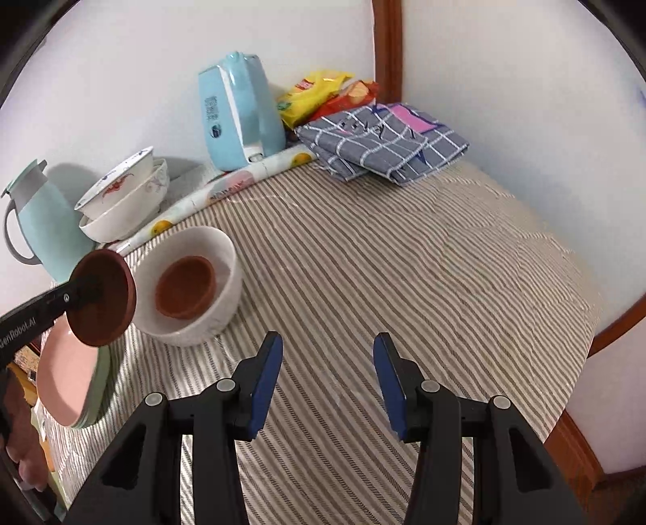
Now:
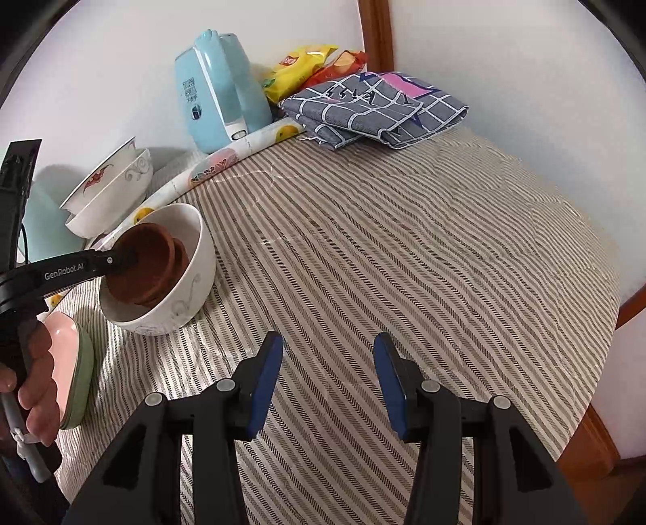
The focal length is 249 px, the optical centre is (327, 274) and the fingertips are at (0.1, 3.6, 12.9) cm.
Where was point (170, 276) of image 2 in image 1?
[204, 294]
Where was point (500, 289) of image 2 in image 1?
[483, 318]
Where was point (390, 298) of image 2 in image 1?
[391, 323]
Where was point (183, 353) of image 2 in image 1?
[208, 363]
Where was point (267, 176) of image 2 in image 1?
[283, 202]
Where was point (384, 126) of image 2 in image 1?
[392, 163]
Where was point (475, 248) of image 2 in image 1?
[464, 282]
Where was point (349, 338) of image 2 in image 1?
[356, 354]
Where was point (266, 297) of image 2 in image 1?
[287, 319]
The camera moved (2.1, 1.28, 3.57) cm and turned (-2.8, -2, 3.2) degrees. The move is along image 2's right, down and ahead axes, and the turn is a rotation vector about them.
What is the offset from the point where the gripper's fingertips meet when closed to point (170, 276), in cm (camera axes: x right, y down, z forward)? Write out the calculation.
Same point in image 1: (204, 294)
Lens distortion: too large to triangulate
Depth ≈ 16.1 cm
Right of the camera ≈ -11.9 cm
Down from the camera ≈ 0.1 cm
Offset = (right, down, depth) − fingertips = (-11.9, 0.1, 16.1) − (0.1, 3.6, 12.9) = (-12.0, -3.5, 3.2) cm
Between the fingers? no
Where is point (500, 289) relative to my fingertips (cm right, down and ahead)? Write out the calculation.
Same point in image 1: (483, 318)
Lens distortion: too large to triangulate
Depth ≈ 17.4 cm
Right of the camera ≈ 14.6 cm
Down from the camera ≈ 1.2 cm
Offset = (right, down, depth) − fingertips = (14.6, 1.2, 17.4) − (0.1, 3.6, 12.9) = (14.5, -2.4, 4.5) cm
Between the fingers? no
